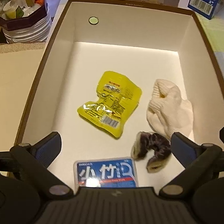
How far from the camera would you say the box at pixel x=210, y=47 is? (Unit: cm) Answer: 26.8
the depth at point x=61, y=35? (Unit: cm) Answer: 29.3
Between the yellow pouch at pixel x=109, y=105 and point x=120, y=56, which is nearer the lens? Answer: yellow pouch at pixel x=109, y=105
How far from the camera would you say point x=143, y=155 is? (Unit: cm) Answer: 27.1
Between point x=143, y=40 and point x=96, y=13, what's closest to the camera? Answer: point x=96, y=13
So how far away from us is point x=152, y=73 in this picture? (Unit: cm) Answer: 37.6
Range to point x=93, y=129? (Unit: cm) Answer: 31.1
